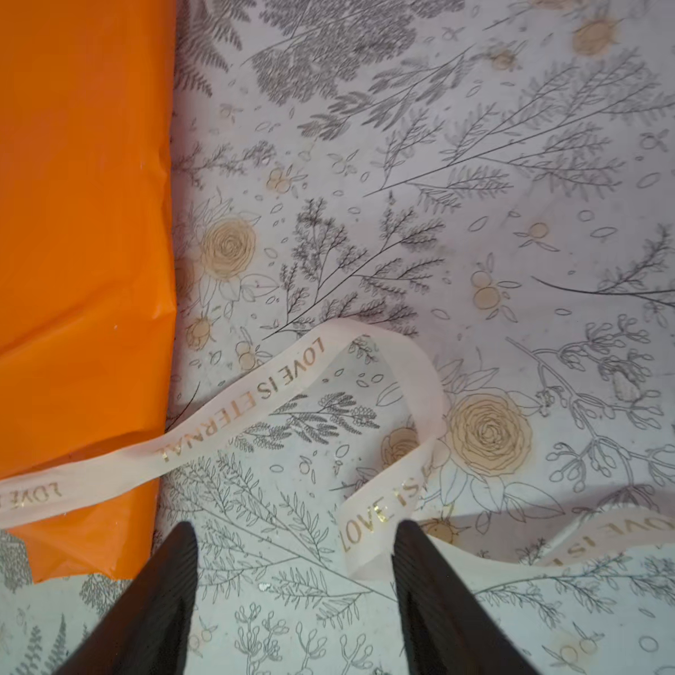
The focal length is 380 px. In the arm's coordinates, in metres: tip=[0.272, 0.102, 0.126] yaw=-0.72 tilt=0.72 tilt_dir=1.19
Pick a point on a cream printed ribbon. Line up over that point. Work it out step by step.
Cream printed ribbon: pixel (18, 500)
Where the gripper would land: (352, 474)
Error right in the image ≈ -0.177 m
Error up in the image ≈ -0.013 m
Image right, in the arm's axes = (cos(yaw), sin(yaw)) = (cos(-0.72), sin(-0.72)) = (0.752, -0.659)
Image up, in the arm's axes = (-sin(yaw), cos(yaw)) = (0.659, 0.752)
Move = error right × image right + error up × image up = -0.177 × (0.752, -0.659) + (-0.013) × (0.659, 0.752) = (-0.142, 0.107) m
New position = tip + move = (0.272, 0.102) + (-0.142, 0.107) = (0.130, 0.209) m
Distance to move = √((-0.142)² + 0.107²) = 0.178 m
Lined up before moving (within 0.02 m)? 0.178 ≥ 0.02, so no
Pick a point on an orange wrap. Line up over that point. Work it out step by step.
Orange wrap: pixel (30, 97)
Where the gripper would land: (352, 474)
Error right in the image ≈ -0.224 m
Error up in the image ≈ 0.244 m
Image right, in the arm's axes = (cos(yaw), sin(yaw)) = (cos(-0.72), sin(-0.72)) = (0.752, -0.659)
Image up, in the arm's axes = (-sin(yaw), cos(yaw)) = (0.659, 0.752)
Move = error right × image right + error up × image up = -0.224 × (0.752, -0.659) + 0.244 × (0.659, 0.752) = (-0.008, 0.331) m
New position = tip + move = (0.272, 0.102) + (-0.008, 0.331) = (0.264, 0.433) m
Distance to move = √((-0.008)² + 0.331²) = 0.331 m
Lined up before moving (within 0.02 m)? 0.331 ≥ 0.02, so no
